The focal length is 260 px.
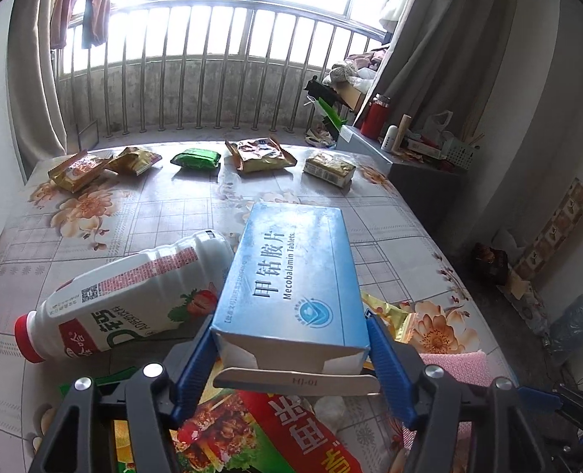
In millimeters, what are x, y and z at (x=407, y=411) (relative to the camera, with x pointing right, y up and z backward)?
(36, -53, -60)

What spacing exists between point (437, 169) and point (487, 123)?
50.2 centimetres

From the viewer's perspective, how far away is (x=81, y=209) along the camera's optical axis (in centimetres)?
25.9

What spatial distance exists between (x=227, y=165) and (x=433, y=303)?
351mm

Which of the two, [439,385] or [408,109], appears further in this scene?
[408,109]

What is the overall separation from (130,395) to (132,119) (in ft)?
6.852

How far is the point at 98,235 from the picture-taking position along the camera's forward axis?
0.235 m

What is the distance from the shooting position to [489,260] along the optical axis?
981 millimetres

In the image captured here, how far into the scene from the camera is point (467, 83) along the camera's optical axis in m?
0.883

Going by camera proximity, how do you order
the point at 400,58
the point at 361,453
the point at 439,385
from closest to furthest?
the point at 439,385, the point at 361,453, the point at 400,58

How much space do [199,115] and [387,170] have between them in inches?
59.49

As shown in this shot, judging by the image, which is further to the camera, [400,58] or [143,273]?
[400,58]

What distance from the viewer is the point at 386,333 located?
3.72 inches

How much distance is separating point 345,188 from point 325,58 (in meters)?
1.765

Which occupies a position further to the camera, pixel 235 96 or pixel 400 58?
pixel 235 96

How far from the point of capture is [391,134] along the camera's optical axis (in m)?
0.825

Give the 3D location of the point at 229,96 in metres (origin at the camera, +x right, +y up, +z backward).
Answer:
(-0.451, 1.049, -1.675)

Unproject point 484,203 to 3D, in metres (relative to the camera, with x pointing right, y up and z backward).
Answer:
(0.939, 0.183, -0.999)

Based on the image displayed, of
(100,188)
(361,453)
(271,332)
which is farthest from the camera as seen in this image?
(100,188)

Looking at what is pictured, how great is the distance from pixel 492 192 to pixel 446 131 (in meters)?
0.370

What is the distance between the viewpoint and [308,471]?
0.088 meters

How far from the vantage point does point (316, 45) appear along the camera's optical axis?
60.03 inches

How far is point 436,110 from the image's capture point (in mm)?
984
